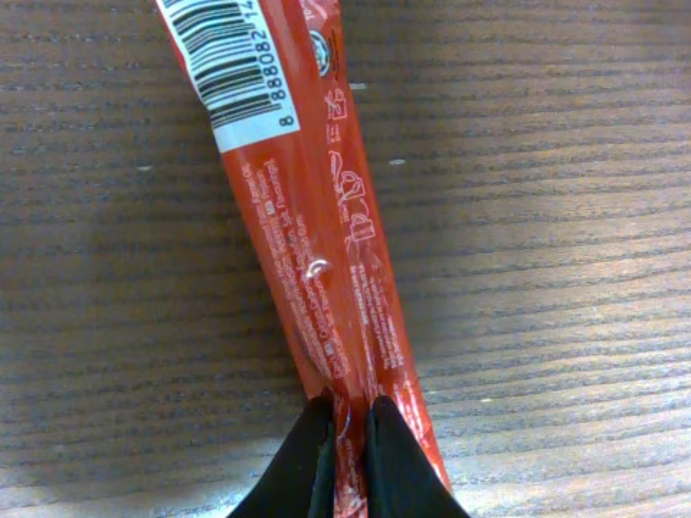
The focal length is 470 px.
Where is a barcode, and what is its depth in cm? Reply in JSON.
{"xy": [219, 29], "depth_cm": 7.2}
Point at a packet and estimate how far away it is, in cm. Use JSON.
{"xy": [261, 52], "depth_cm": 7.3}
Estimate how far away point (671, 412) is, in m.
0.119
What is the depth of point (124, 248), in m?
0.092
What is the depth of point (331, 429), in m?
0.082
